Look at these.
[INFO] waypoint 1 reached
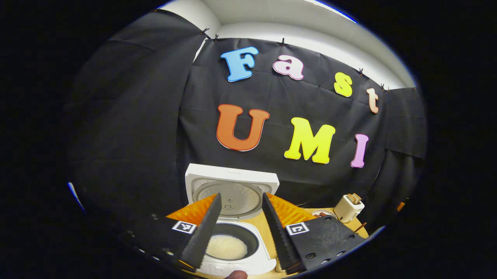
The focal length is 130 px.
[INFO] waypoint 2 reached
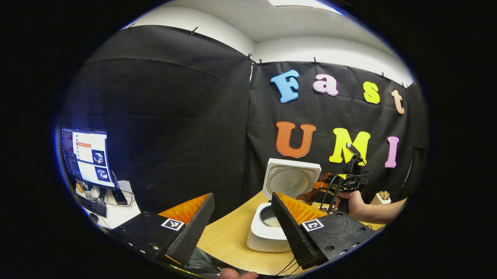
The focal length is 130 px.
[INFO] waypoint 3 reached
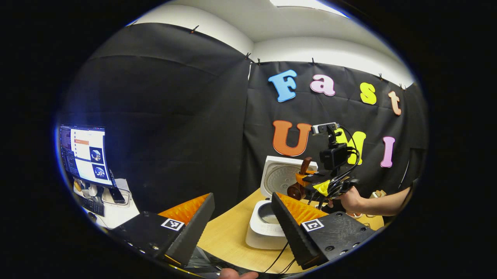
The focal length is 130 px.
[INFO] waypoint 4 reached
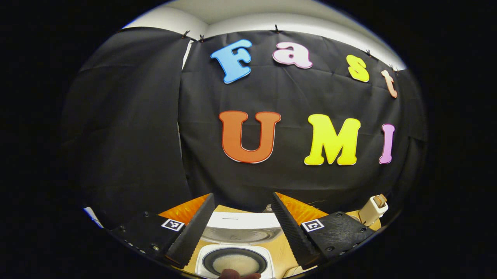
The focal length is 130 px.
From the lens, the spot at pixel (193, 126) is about 65.0 centimetres away.
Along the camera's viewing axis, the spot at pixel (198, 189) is 71.3 centimetres out.
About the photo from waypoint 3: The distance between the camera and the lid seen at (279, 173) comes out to 47.8 centimetres.
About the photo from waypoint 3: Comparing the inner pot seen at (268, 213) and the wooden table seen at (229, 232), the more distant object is the inner pot.
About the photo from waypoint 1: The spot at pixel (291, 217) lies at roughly 8.5 centimetres from the camera.
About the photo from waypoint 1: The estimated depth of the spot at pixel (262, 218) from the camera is 51.7 centimetres.
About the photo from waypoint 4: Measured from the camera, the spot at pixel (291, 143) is 59.2 centimetres away.
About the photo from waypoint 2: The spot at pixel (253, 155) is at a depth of 103.5 centimetres.
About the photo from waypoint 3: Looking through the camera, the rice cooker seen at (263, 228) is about 28.2 centimetres away.
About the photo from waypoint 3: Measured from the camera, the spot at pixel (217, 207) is 88.2 centimetres away.
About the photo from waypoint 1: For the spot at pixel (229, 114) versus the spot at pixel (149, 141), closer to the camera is the spot at pixel (149, 141).
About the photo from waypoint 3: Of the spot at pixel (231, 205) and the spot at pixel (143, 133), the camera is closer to the spot at pixel (143, 133).
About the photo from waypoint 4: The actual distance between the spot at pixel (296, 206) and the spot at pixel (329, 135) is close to 58.4 centimetres.
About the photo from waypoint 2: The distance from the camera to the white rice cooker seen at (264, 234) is 25.7 centimetres.
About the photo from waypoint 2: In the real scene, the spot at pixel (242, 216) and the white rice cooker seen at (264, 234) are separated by 30.0 centimetres, point to point.
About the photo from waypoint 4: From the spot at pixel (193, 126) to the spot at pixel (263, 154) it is 42.2 centimetres.
